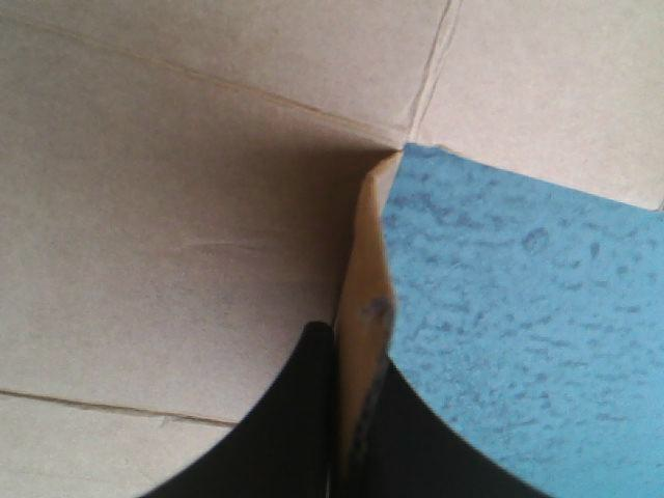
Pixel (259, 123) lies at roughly 137 mm from the camera.
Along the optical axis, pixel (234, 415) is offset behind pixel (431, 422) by 90 mm.
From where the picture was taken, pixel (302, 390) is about 88 mm away.
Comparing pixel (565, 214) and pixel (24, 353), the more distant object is pixel (565, 214).
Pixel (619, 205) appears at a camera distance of 172 mm.
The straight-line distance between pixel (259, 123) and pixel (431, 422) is 89 mm.
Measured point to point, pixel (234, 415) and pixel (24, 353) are 65 mm apart.
